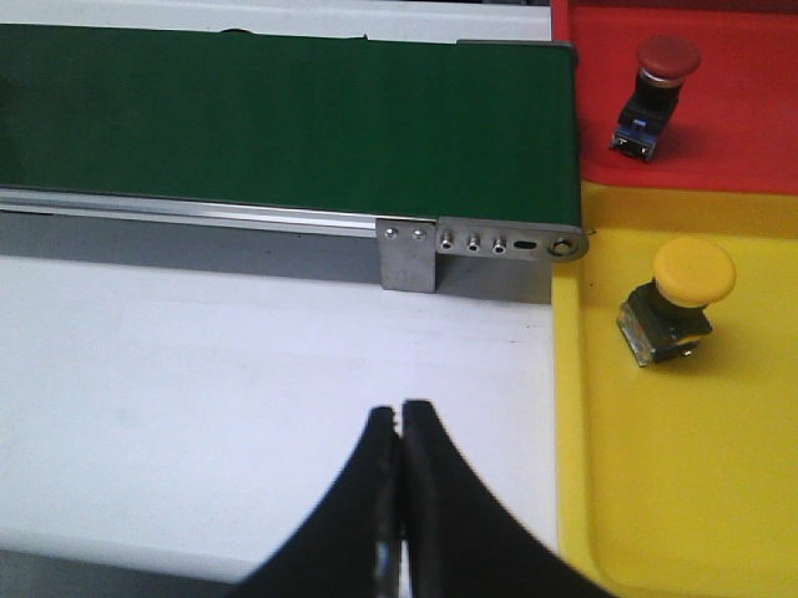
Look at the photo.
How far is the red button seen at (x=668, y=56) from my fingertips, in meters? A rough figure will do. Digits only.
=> 0.36
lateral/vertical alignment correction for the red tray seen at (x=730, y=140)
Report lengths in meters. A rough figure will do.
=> right by 0.24; up by 0.01
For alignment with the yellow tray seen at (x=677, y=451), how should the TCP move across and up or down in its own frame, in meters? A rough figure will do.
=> right by 0.14; down by 0.12
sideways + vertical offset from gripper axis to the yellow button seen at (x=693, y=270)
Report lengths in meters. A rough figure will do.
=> right by 0.14; down by 0.03
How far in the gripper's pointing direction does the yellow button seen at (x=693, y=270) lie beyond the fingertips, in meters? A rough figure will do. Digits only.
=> 0.18
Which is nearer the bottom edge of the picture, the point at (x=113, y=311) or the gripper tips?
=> the gripper tips
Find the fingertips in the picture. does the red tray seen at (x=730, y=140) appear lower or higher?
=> higher
